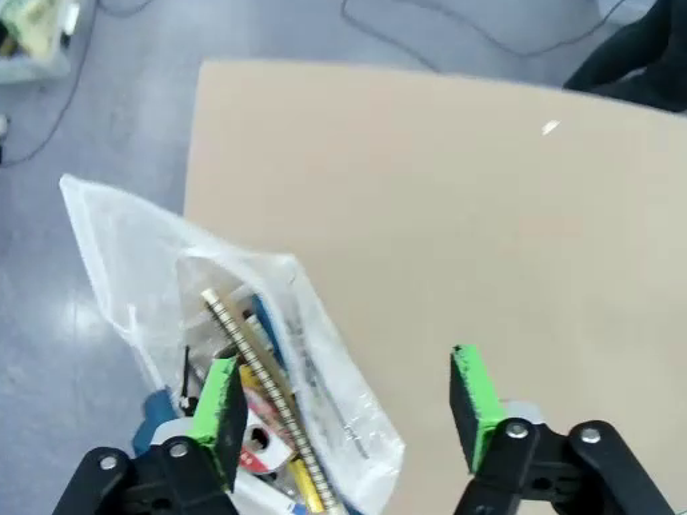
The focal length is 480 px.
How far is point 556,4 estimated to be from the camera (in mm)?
1565

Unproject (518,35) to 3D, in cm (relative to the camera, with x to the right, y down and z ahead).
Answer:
(62.2, -79.9, 153.3)

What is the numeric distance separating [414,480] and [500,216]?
314 millimetres

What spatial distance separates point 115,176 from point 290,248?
115.2cm

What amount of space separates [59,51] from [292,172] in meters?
1.37

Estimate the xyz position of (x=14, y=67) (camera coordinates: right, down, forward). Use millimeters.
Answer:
(-1157, -646, 1314)

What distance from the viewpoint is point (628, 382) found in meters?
0.52

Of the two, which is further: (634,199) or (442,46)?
(442,46)

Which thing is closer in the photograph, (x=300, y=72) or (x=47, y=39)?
(x=300, y=72)

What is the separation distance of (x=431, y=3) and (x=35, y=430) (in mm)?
2012

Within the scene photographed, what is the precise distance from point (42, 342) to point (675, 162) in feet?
5.64

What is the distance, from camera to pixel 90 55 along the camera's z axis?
56.61 inches

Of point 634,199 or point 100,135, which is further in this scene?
point 100,135

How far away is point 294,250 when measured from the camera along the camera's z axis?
1.674 ft

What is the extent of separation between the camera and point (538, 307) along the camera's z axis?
0.52 metres

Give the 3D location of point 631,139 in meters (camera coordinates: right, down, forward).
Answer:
(0.382, -0.156, 0.551)

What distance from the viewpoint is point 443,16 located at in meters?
1.51

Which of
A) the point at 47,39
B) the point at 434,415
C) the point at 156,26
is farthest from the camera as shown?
the point at 156,26

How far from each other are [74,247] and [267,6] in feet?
3.36

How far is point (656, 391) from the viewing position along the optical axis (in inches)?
20.60

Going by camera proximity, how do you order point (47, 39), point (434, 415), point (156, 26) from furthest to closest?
point (156, 26), point (47, 39), point (434, 415)

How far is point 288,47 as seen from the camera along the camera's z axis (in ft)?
4.83

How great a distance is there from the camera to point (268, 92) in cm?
51.8
